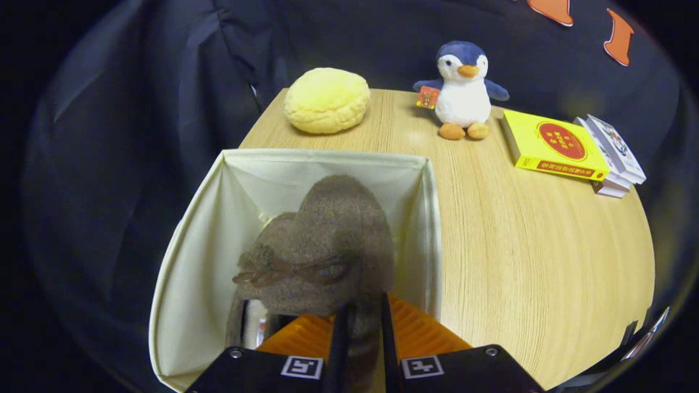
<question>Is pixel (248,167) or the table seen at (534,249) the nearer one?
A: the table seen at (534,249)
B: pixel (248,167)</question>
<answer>B</answer>
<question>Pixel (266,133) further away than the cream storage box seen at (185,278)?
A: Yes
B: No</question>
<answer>A</answer>
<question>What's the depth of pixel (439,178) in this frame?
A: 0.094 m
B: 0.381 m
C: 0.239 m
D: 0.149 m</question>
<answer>B</answer>
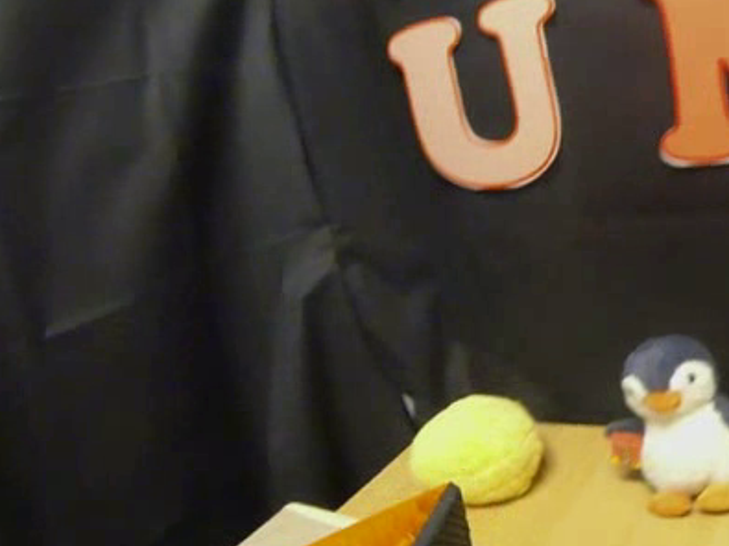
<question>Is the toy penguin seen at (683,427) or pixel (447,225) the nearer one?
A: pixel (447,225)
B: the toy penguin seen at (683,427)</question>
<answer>B</answer>
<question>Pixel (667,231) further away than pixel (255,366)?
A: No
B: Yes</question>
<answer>A</answer>
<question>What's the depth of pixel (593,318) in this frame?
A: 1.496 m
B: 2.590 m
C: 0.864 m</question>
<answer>C</answer>
